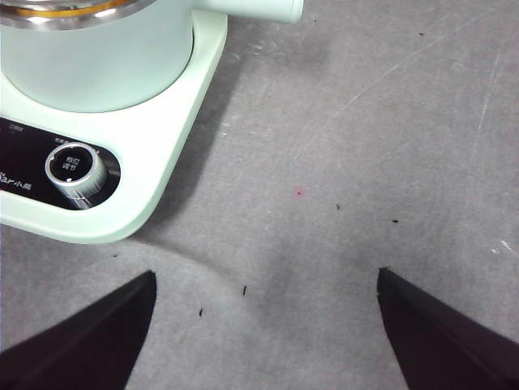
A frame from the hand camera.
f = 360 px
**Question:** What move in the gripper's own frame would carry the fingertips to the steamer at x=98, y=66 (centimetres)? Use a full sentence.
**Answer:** For the tool tip to get to the steamer at x=98, y=66, move it 10.9 centimetres to the left, 6.3 centimetres up and 14.7 centimetres forward.

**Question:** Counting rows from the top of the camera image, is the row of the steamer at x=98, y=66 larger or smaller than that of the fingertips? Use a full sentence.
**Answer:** The row number is smaller for the steamer at x=98, y=66.

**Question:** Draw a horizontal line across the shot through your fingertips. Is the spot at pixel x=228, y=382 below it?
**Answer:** Yes.

